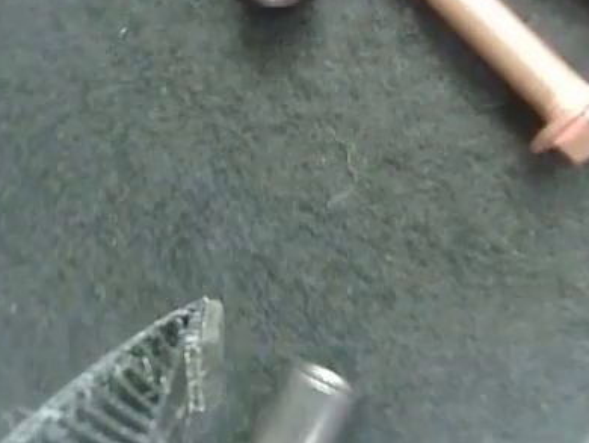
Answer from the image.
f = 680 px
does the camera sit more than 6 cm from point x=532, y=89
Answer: yes
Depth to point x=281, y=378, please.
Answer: approx. 14.4 cm
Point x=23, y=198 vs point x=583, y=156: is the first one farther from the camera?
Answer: yes
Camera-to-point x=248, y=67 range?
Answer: approx. 15.1 cm
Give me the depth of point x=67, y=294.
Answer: approx. 15.6 cm
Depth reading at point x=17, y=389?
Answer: approx. 15.7 cm
